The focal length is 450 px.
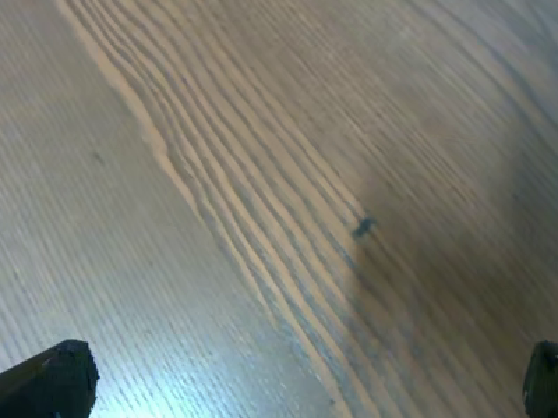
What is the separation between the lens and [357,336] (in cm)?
25.0

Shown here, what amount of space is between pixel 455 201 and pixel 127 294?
201 mm

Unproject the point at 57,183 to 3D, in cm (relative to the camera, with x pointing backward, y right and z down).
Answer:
(-28.8, -13.7, -1.6)

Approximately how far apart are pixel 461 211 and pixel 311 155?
0.10m

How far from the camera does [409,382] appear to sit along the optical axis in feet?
0.79

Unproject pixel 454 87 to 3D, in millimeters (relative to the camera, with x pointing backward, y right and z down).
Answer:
(-290, 115, -80)

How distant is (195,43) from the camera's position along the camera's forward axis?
312 mm

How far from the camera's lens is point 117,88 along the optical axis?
0.30 meters

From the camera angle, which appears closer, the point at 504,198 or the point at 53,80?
the point at 504,198

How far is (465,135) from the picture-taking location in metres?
0.28

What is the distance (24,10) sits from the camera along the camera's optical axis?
0.33m

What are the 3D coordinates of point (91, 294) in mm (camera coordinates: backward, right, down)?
(-266, -108, 49)

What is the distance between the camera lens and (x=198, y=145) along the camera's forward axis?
0.29m

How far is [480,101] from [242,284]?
191mm

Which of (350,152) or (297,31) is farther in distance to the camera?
(297,31)

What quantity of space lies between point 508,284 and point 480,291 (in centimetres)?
1.7

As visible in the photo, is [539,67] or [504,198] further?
[539,67]

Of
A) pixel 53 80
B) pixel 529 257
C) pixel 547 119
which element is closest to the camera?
pixel 529 257

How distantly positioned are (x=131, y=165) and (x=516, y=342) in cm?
24.9

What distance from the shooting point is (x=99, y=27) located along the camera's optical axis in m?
0.32

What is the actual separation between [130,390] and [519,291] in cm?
22.3

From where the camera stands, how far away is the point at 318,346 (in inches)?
9.81

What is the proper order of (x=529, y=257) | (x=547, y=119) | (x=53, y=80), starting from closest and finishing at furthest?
1. (x=529, y=257)
2. (x=547, y=119)
3. (x=53, y=80)
